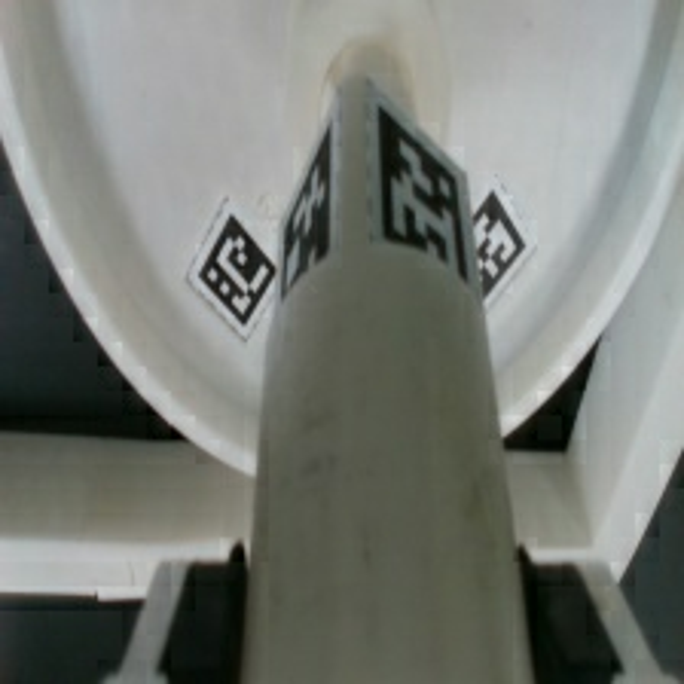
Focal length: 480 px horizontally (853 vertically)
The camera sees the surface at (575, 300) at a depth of 177 mm.
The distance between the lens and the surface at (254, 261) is 168 mm.
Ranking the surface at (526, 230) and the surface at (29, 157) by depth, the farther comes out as the surface at (526, 230).
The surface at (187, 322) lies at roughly 175 mm from the camera.
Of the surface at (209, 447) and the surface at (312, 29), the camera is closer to the surface at (312, 29).
